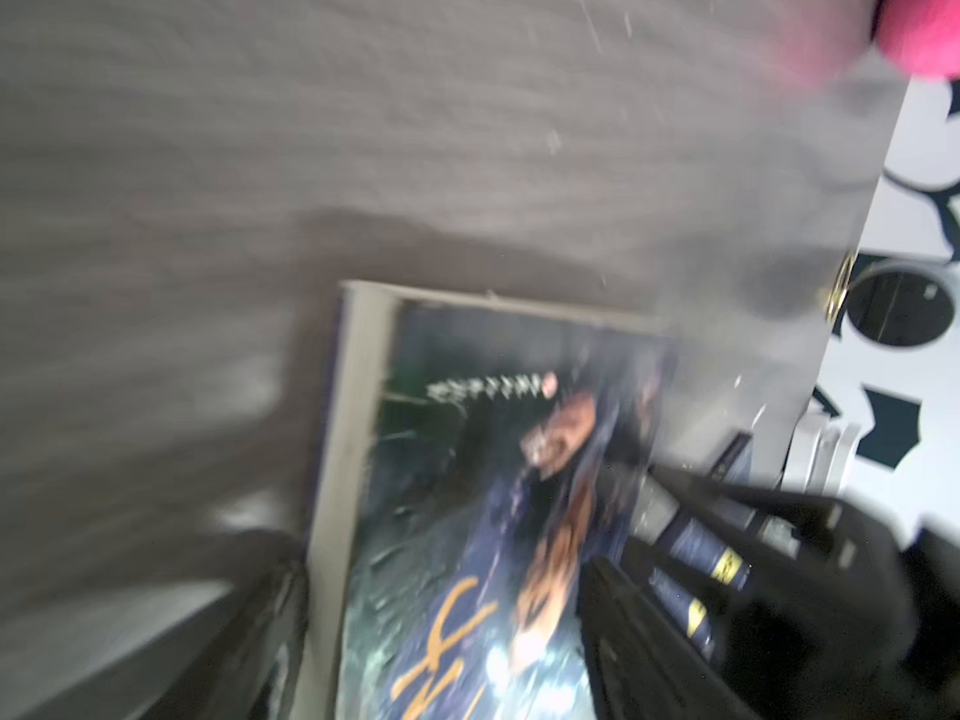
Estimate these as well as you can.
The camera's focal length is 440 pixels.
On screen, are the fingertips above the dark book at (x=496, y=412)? Nope
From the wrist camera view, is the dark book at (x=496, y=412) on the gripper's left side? Nope
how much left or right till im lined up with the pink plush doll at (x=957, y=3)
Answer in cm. Right: 32.2 centimeters
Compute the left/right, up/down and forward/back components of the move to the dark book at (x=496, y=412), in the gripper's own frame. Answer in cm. Right: 1.5 centimeters; up: 2.4 centimeters; forward: 2.6 centimeters
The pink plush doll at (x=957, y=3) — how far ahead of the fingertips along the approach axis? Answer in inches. 10.2 inches
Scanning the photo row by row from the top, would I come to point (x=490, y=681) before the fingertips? Nope
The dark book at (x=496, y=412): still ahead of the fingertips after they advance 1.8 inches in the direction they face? Nope
